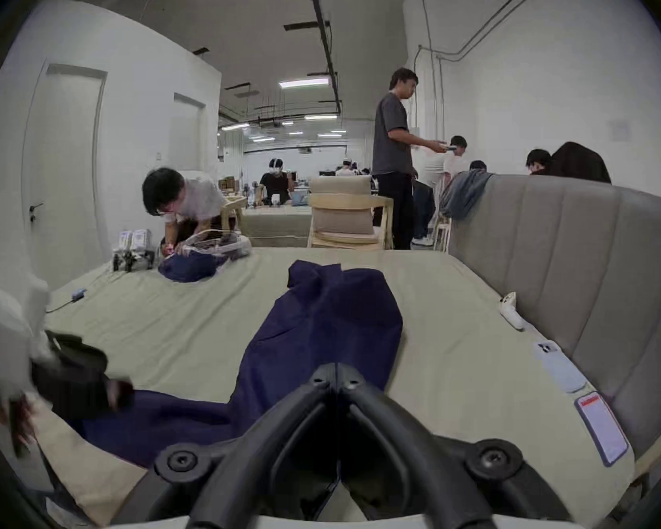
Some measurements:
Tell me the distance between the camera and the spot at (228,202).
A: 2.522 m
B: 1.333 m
B: 1.333 m
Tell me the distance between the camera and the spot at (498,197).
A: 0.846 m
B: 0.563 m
B: 0.563 m
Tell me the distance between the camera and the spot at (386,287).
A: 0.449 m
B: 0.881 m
A: 0.449 m
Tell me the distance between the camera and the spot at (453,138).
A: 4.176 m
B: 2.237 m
B: 2.237 m
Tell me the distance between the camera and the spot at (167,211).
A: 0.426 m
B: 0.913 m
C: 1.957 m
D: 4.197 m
B: 0.913 m
